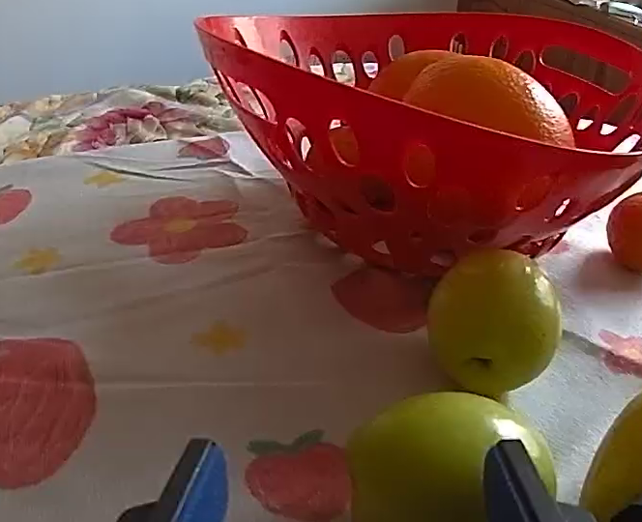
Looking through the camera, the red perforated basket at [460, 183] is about 19 centimeters away.
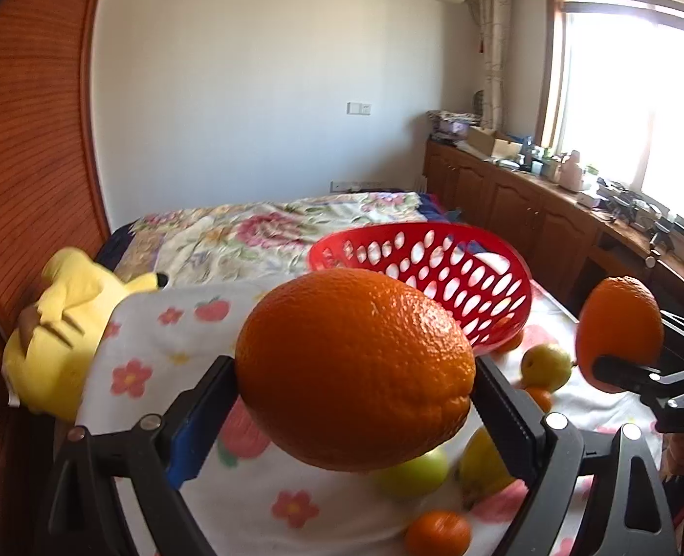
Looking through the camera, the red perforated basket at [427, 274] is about 40 centimeters away.
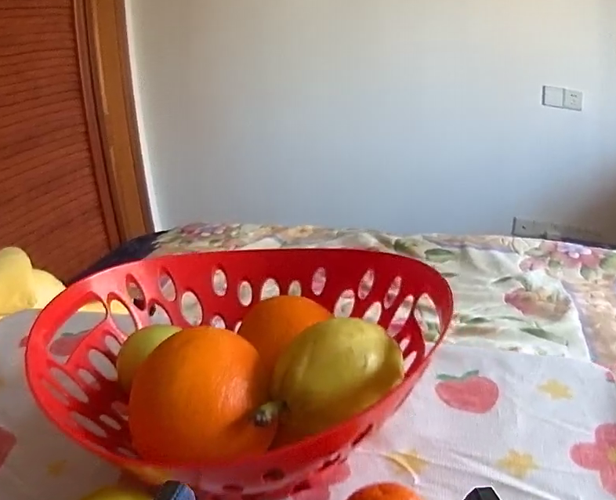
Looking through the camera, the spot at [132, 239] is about 146 centimeters away.
